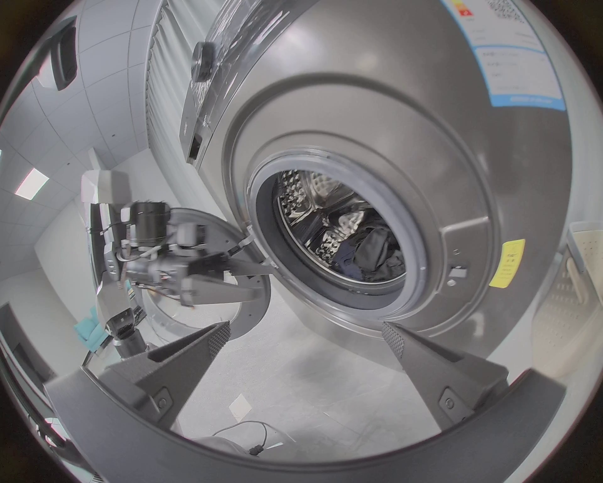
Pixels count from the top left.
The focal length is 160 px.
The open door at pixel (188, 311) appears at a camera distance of 44.4 cm.
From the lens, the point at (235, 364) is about 66.7 cm away.
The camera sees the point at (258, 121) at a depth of 15.5 cm.
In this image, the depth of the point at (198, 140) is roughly 24.4 cm.
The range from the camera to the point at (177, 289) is 16.8 cm.
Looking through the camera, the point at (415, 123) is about 7.8 cm away.
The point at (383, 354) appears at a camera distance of 34.8 cm.
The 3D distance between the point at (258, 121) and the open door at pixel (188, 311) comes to 56.7 cm.
